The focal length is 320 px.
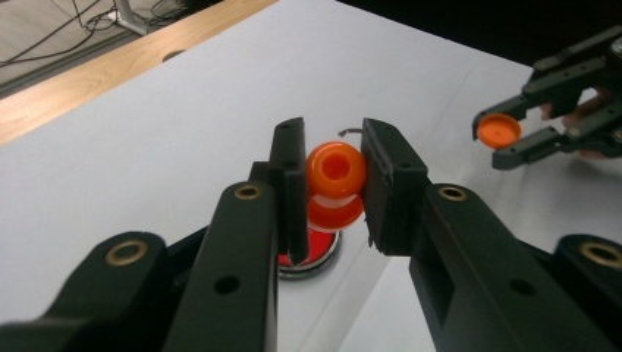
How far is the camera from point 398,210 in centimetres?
8.3

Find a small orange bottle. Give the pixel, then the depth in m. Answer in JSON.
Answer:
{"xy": [335, 184], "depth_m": 0.101}

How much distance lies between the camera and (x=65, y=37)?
159.8 centimetres

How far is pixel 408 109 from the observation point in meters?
0.34

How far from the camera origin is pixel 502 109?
0.23 metres

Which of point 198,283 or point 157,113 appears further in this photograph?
point 157,113

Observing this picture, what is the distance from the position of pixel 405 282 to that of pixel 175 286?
18.9 centimetres

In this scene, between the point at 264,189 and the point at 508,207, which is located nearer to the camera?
the point at 264,189

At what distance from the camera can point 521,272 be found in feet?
0.17

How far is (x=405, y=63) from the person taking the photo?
0.40 meters

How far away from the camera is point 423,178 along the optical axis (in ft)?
0.26

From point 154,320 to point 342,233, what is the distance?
0.19m

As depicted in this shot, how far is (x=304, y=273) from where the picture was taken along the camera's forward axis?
0.21 meters

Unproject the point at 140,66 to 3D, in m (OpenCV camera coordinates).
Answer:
(-0.210, -0.135, 0.389)

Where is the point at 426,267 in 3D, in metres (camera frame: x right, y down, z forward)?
(0.028, 0.022, 0.078)

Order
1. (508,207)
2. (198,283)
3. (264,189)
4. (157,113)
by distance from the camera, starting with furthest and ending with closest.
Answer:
(157,113) > (508,207) > (264,189) > (198,283)

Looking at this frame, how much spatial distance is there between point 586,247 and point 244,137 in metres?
0.27

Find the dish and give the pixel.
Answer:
(311, 253)

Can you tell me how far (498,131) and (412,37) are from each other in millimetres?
276
